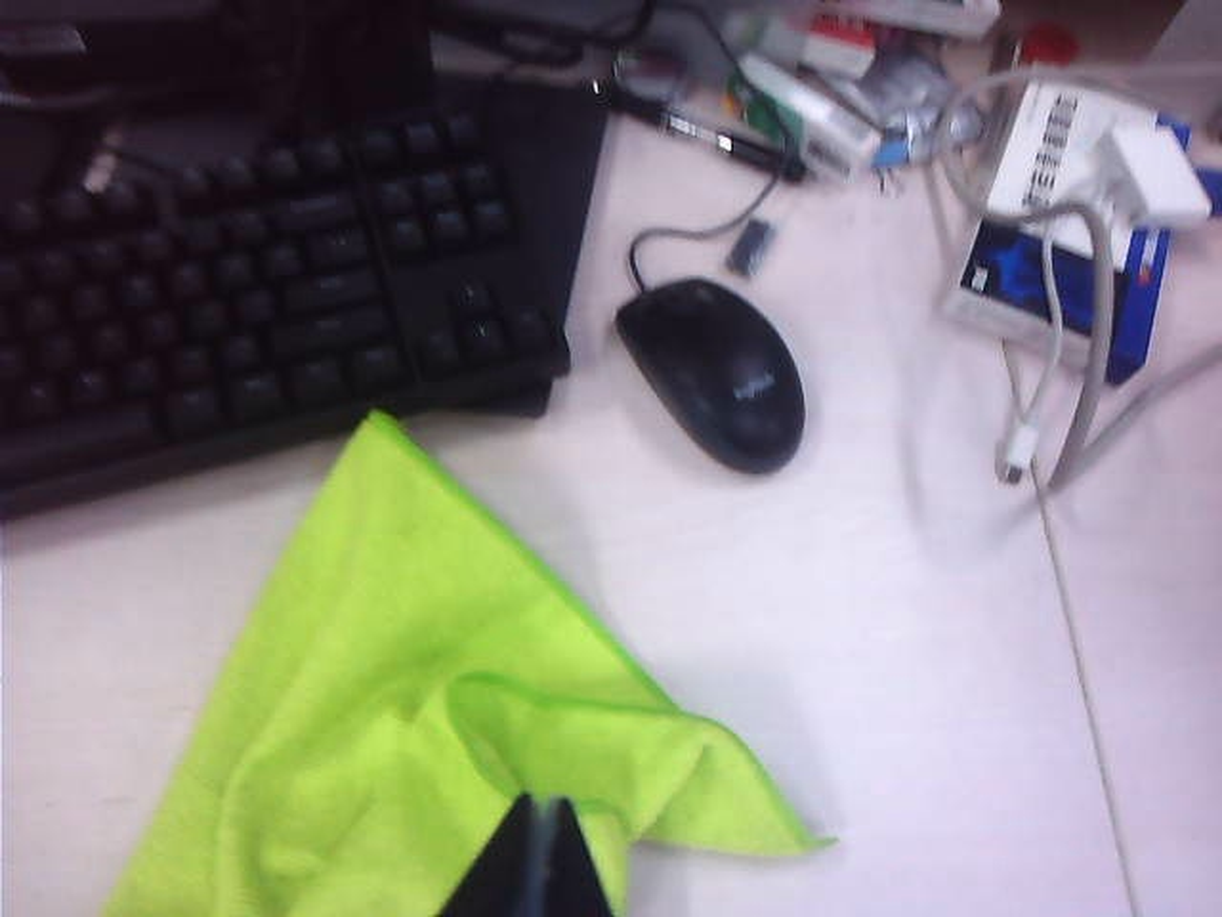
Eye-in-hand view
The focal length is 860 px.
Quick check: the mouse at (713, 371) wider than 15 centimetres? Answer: no
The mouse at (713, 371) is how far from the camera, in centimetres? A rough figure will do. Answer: Its depth is about 38 centimetres.
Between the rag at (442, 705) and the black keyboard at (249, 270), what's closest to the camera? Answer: The rag is closer to the camera.
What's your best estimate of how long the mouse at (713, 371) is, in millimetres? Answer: Around 105 millimetres long.
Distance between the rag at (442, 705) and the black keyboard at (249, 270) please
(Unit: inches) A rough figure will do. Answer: Looks like 8 inches.
